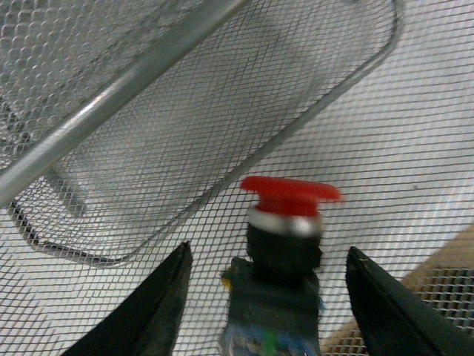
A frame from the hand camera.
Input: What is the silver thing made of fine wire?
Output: A metal mesh basket or tray.
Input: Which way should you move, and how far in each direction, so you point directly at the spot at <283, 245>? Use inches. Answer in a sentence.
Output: The gripper is lined up with the spot at <283, 245> once it moves 0.3 inches right and 0.0 inches down.
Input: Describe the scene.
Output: A wrist or gripper camera looks down on a pale, dotted or mesh-like surface. A silver wire mesh container with a thick metal rim fills the upper left, and a brownish edge crosses the lower right corner. Two dark gripper fingers reach up from the bottom, with a blurry dark object topped in red between them.
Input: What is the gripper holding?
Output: There is a blurry dark object with a red top between its fingers, but it's unclear whether they are gripping it.
